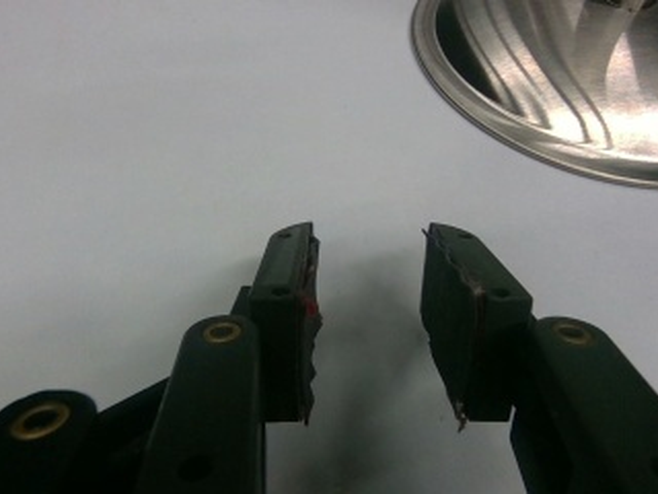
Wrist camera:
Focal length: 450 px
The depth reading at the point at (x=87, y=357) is 11.0 cm.
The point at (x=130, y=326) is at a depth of 11.5 cm.
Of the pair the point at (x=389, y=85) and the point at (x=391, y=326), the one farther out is the point at (x=389, y=85).
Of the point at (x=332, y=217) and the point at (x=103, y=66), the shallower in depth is the point at (x=332, y=217).
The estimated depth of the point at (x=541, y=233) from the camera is 13.1 cm.
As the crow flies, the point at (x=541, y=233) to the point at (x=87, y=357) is 12.8 cm.
